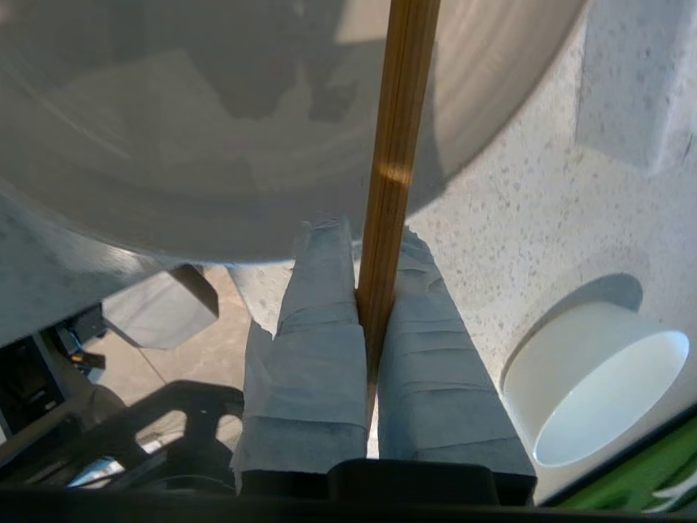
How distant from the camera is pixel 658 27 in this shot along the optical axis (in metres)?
0.184

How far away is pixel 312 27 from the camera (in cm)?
15.3

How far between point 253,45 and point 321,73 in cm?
2.5

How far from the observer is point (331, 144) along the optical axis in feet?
0.562

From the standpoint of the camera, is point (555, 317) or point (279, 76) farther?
point (555, 317)

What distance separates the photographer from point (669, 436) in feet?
1.649

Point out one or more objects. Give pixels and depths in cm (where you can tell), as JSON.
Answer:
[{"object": "white round cup", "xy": [598, 378]}, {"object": "plate", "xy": [178, 130], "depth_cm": 15.0}]

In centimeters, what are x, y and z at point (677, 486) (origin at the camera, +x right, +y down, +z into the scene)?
(38.7, 26.5, 57.0)

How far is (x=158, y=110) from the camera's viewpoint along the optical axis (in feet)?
0.479

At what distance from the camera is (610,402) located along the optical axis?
0.331 m

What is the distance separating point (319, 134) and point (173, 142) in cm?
5.1

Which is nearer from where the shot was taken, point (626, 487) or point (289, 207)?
point (289, 207)

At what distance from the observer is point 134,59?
0.137m

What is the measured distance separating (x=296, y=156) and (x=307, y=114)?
0.015 m

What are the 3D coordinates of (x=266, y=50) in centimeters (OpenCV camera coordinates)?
(-2.7, -6.9, 15.2)

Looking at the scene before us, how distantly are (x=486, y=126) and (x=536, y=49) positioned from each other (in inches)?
1.18

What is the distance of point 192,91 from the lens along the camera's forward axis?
0.487 feet

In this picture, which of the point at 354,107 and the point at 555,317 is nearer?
the point at 354,107
